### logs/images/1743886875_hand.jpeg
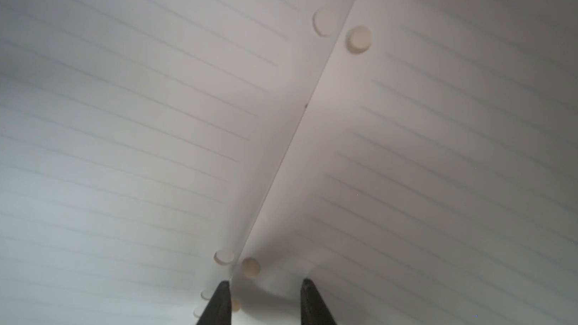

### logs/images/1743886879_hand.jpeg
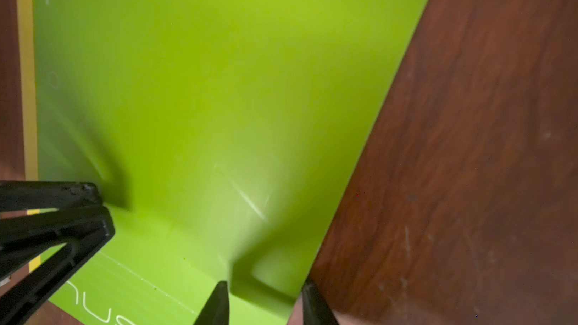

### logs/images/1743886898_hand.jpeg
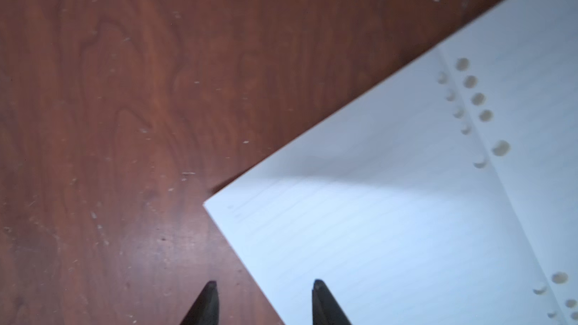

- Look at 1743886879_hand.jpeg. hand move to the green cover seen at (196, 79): left by 28 millimeters, up by 74 millimeters, forward by 26 millimeters
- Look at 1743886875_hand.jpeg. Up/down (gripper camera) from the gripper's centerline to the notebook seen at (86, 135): up
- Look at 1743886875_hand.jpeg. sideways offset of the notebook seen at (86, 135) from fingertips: left by 69 millimeters
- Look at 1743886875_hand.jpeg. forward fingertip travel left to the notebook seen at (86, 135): 19 millimeters
